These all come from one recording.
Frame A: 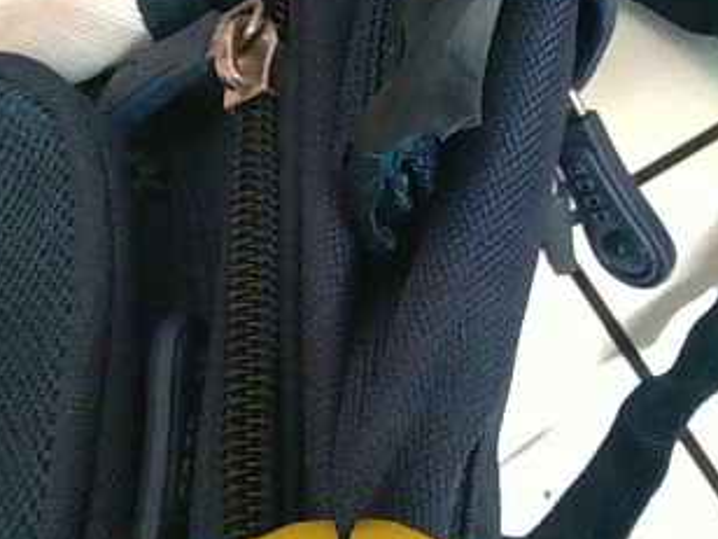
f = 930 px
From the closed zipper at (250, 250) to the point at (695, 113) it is 174 millimeters.
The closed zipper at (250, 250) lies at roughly 118 millimeters from the camera.
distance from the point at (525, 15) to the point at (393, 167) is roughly 25 millimeters
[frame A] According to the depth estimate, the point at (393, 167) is 108 millimeters from the camera.
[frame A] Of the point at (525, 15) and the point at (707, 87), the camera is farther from the point at (707, 87).
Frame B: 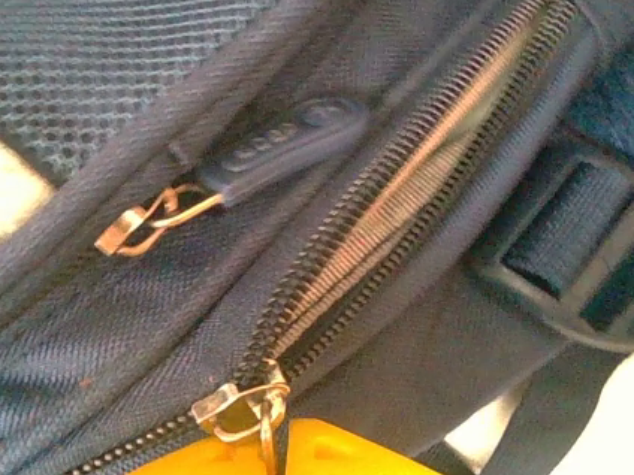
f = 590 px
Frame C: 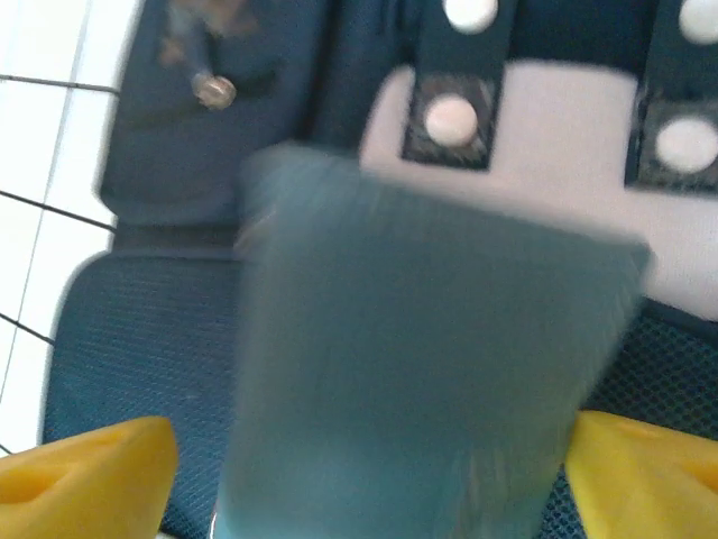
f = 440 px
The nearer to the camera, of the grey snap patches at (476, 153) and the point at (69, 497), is the point at (69, 497).
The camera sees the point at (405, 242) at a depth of 90 millimeters.
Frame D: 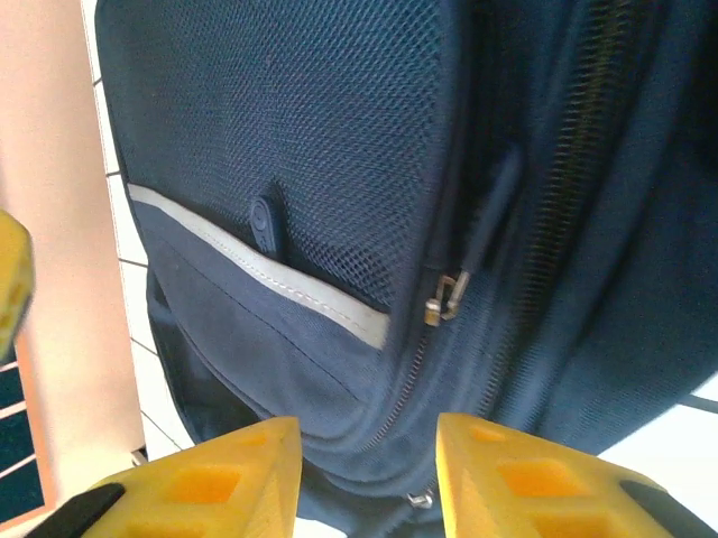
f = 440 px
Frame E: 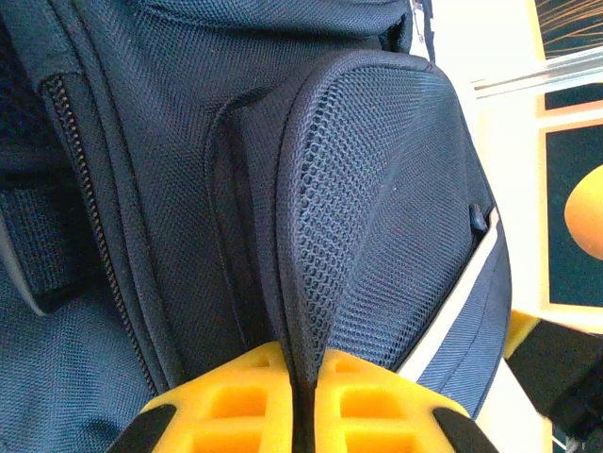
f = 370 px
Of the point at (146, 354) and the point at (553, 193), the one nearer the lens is the point at (146, 354).
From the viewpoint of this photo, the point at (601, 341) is 211 millimeters away.
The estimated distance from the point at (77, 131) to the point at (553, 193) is 767 millimeters.
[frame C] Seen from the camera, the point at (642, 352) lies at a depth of 97 millimeters.
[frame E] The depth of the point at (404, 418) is 62 millimeters.
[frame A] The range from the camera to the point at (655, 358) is 240 millimeters.
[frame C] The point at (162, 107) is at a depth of 179 millimeters.
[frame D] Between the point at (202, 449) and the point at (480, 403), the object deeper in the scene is the point at (480, 403).
